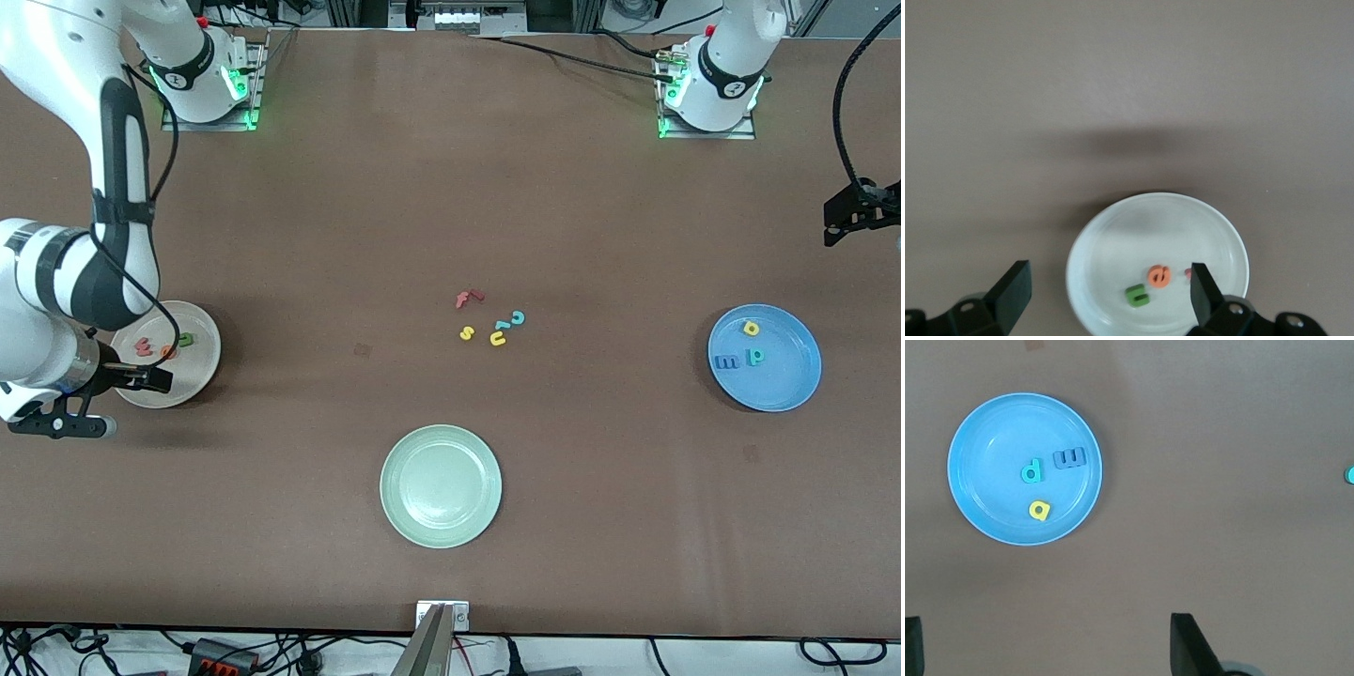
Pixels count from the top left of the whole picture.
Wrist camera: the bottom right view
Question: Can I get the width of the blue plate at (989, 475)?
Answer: 19.7 cm

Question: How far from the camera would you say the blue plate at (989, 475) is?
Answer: 55.5 cm

